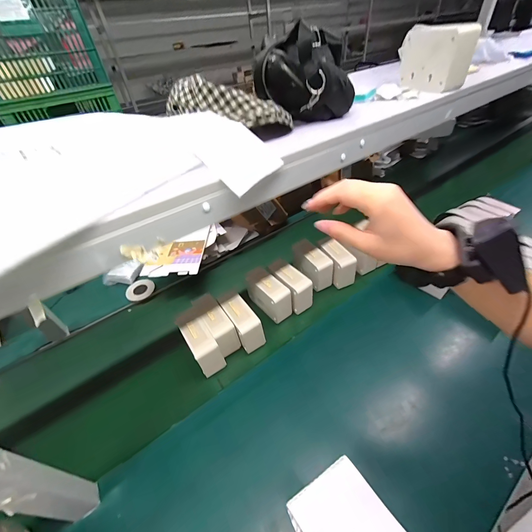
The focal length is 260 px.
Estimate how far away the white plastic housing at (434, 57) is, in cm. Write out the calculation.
Edge pixels: (398, 51), (475, 51)
Actual size ≈ 16.9 cm
Size in the image = 475 - 398 = 77 px
Distance = focal length * actual size / size in the image = 260 * 16.9 / 77 = 57.1 cm
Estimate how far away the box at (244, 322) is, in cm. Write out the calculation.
Edge pixels: (229, 292), (259, 348)
Actual size ≈ 16.0 cm
Size in the image = sqrt((259 - 229)^2 + (348 - 292)^2) = 64 px
Distance = focal length * actual size / size in the image = 260 * 16.0 / 64 = 65.0 cm
